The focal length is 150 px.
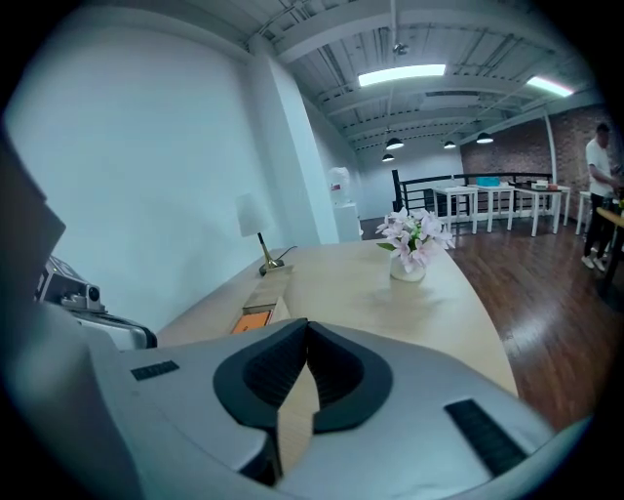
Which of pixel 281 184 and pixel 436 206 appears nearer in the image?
pixel 281 184

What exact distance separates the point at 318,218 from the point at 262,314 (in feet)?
3.46

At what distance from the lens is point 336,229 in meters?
1.75

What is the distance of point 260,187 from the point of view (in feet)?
3.38

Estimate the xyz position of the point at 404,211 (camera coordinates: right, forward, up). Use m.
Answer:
(0.266, 0.370, 0.104)

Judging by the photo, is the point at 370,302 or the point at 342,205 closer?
the point at 370,302

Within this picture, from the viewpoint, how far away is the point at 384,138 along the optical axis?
402.5cm

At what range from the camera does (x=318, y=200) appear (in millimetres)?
1296

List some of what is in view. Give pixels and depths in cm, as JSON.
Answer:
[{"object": "box", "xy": [268, 294], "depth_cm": 39.5}]

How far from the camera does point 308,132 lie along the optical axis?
1257mm

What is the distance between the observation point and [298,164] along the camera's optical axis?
3.465ft

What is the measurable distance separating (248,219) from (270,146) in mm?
860

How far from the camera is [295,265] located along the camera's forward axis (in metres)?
0.72

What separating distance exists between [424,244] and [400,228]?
0.08 meters

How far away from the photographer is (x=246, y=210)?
1.936ft

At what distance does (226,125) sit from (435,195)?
3428 millimetres

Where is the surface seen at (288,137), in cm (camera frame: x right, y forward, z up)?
(-17.2, 98.8, 86.7)

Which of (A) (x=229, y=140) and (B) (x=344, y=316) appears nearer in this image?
(B) (x=344, y=316)
